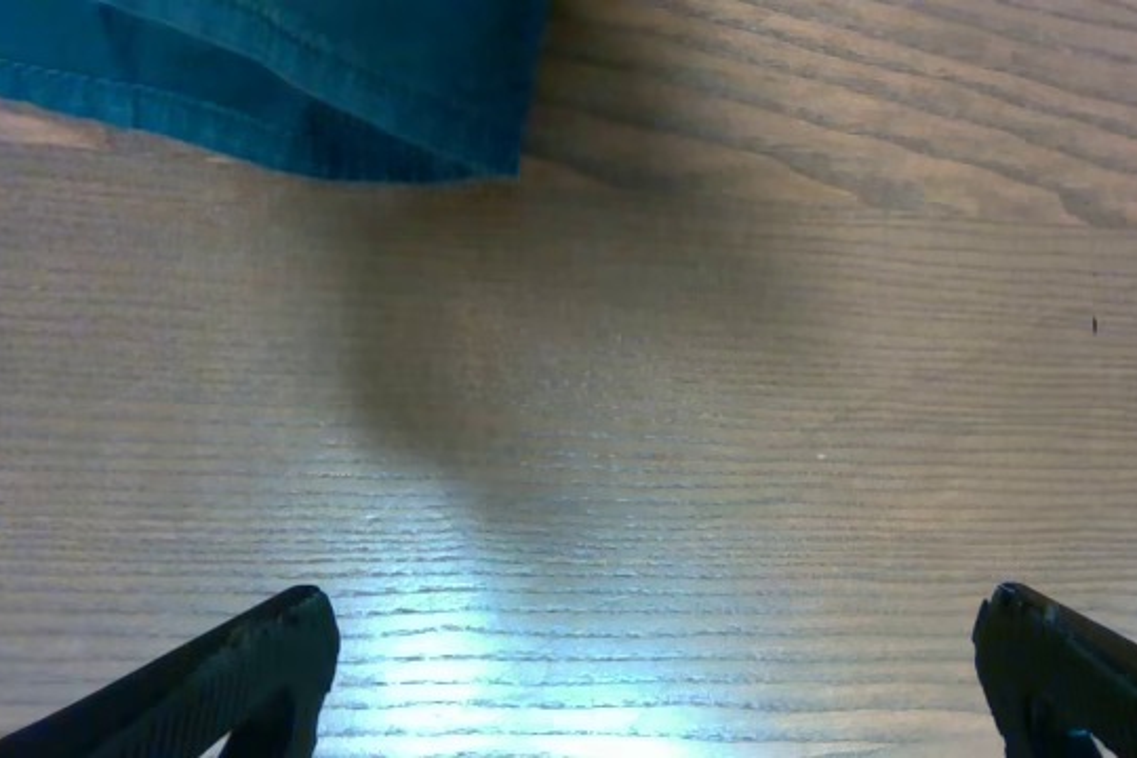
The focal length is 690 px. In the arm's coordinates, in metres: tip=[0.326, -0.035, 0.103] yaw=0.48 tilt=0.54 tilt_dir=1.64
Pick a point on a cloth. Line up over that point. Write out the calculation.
Cloth: at (371, 91)
Spot straight below the gripper: (569, 505)
Error right in the image: about -0.054 m
Error up in the image: about 0.108 m
Image right, in the arm's axes = (cos(yaw), sin(yaw)) = (cos(0.48), sin(0.48)) = (0.887, 0.462)
Image up, in the arm's axes = (-sin(yaw), cos(yaw)) = (-0.462, 0.887)
Move = error right * image right + error up * image up = -0.054 * (0.887, 0.462) + 0.108 * (-0.462, 0.887) = (-0.098, 0.071) m
Goal = tip + move = (0.326, -0.035) + (-0.098, 0.071) = (0.228, 0.036) m
Distance to move = sqrt((-0.098)^2 + 0.071^2) = 0.121 m
Lined up before the move (within 0.02 m)? 0.121 >= 0.02, so no
